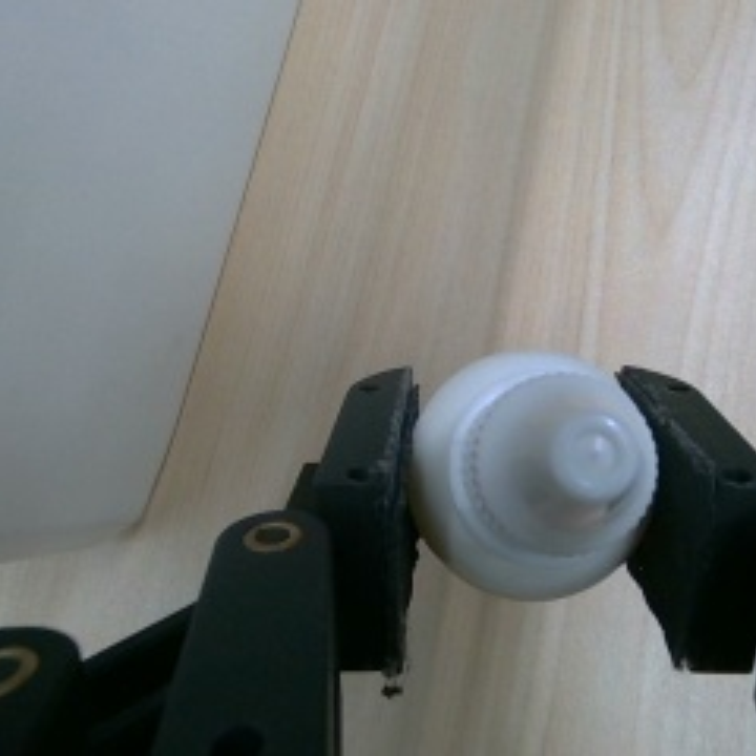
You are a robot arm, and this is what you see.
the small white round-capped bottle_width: 3.0 centimetres
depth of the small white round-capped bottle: 7.9 centimetres
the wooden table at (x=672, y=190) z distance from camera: 16.4 centimetres
